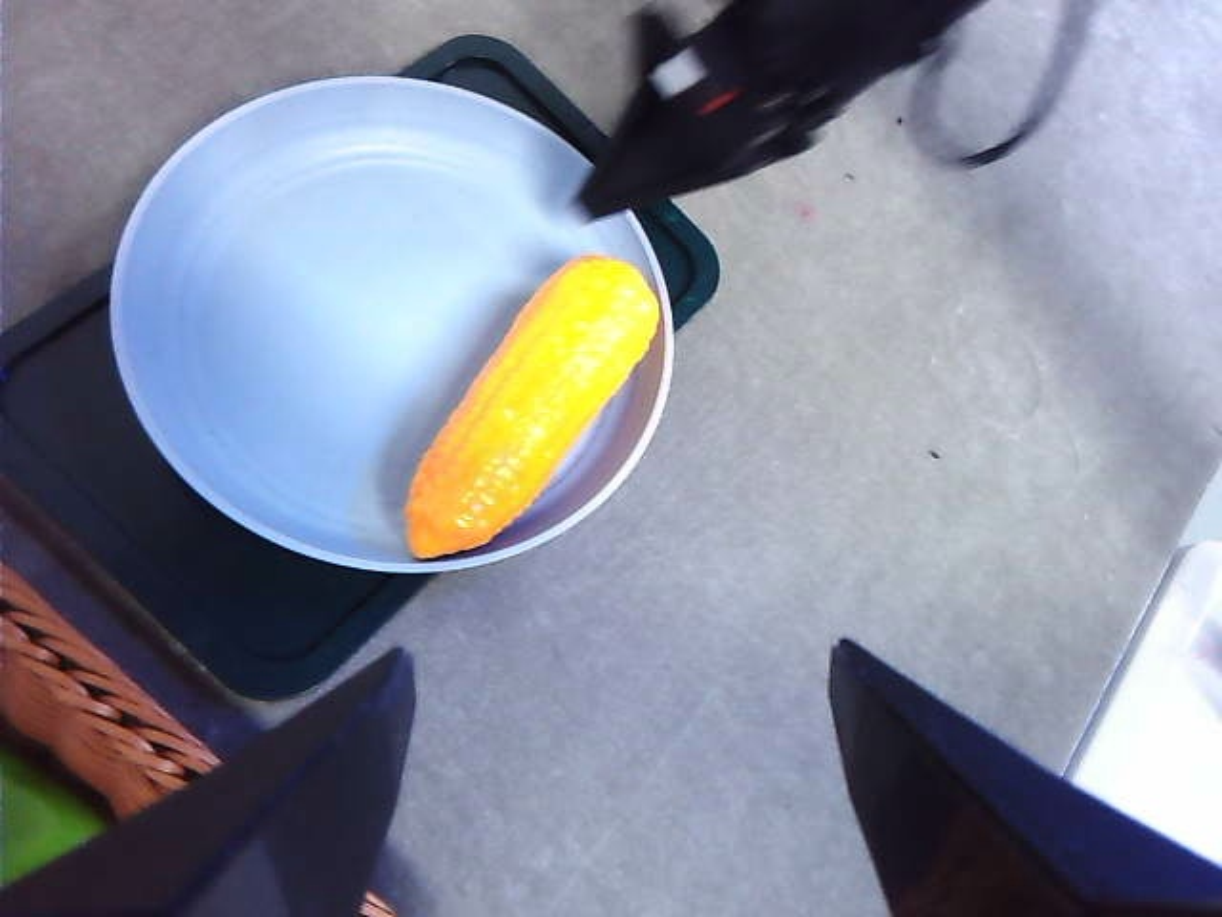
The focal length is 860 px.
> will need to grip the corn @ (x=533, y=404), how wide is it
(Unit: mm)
44
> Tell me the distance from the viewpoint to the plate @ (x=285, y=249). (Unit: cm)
34.7
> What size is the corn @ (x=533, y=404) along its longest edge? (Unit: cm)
13.6
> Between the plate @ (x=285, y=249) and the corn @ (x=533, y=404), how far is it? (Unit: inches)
5.0
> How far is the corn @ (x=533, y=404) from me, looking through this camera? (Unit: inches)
12.2
